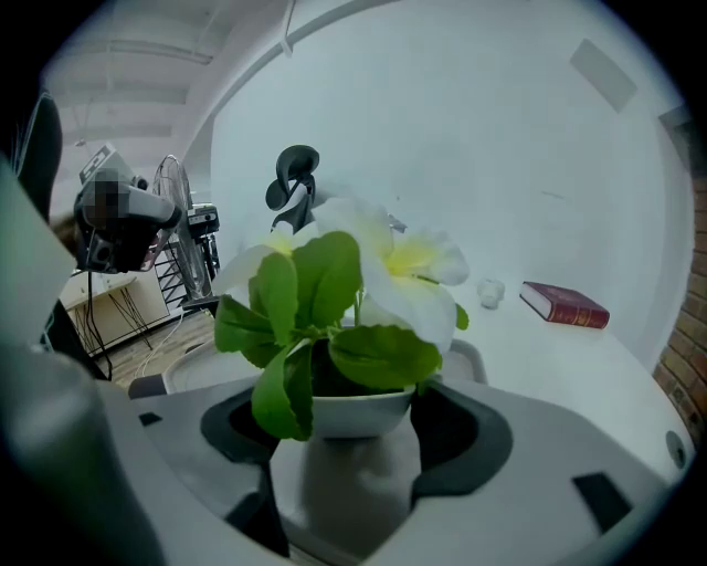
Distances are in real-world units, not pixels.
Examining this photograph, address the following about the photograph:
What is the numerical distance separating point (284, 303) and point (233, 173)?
4.381ft

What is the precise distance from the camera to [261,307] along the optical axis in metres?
0.08

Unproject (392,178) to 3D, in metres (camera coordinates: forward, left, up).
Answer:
(0.467, -0.123, 0.334)

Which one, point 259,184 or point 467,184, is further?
point 259,184

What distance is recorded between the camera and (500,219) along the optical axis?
0.35m

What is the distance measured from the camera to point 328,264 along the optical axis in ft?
0.23

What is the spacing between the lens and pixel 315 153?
39.8 centimetres

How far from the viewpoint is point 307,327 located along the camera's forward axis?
0.08 metres

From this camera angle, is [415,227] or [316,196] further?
[316,196]

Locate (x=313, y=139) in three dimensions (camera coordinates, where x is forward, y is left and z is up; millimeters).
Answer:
(543, 164, 587)

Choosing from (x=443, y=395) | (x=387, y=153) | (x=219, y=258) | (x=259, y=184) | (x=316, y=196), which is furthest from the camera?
(x=219, y=258)

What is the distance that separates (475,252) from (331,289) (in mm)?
499

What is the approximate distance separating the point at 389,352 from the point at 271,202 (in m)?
0.70

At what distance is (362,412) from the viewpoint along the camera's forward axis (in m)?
0.07

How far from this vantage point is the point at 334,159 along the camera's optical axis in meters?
0.53

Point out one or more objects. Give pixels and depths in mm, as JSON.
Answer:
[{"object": "white pot", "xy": [355, 411], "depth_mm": 72}]

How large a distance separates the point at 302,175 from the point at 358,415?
606 millimetres

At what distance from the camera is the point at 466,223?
15.83 inches
